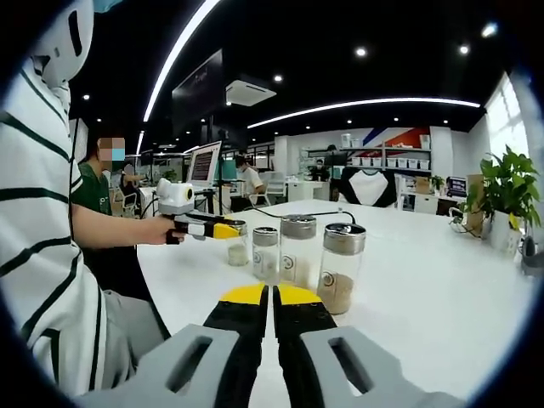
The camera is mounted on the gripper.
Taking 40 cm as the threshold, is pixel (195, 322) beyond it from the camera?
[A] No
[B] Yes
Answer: A
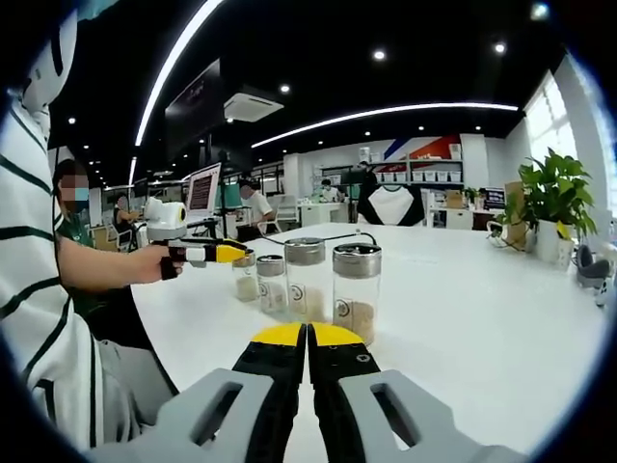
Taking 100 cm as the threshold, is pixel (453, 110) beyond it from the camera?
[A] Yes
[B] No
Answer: A
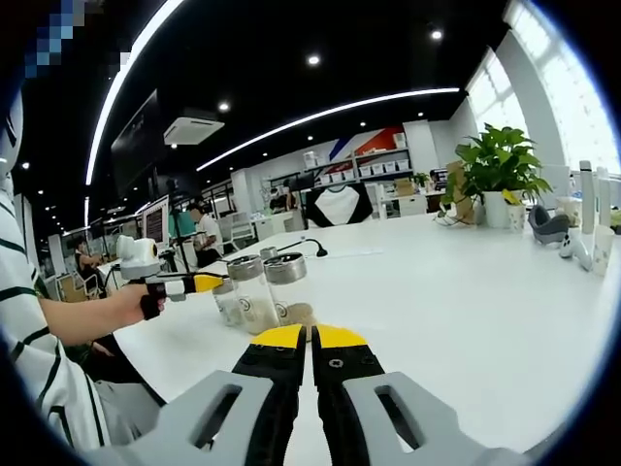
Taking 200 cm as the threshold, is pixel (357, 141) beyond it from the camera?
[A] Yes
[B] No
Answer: A
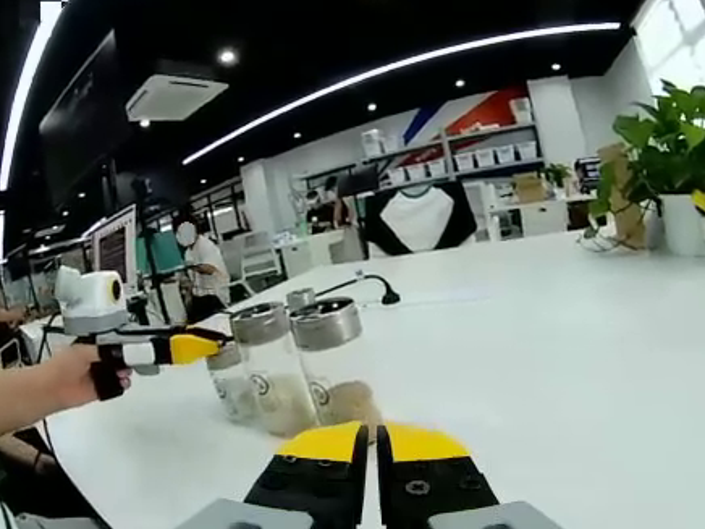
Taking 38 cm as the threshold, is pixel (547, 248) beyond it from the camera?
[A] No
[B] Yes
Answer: B
